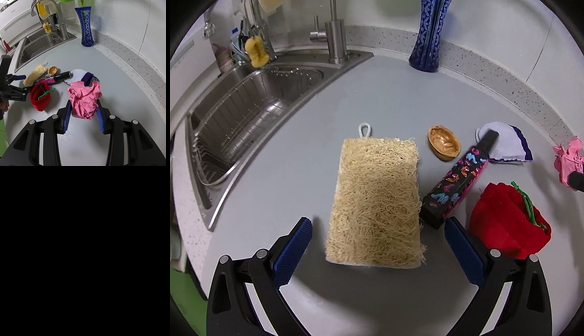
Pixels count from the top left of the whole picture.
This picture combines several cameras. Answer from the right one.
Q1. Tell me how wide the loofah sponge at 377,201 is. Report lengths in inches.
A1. 2.4in

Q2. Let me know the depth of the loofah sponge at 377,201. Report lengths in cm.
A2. 10.5cm

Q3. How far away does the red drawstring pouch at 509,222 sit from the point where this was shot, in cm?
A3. 7.6cm

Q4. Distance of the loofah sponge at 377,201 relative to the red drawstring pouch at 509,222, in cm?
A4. 9.4cm

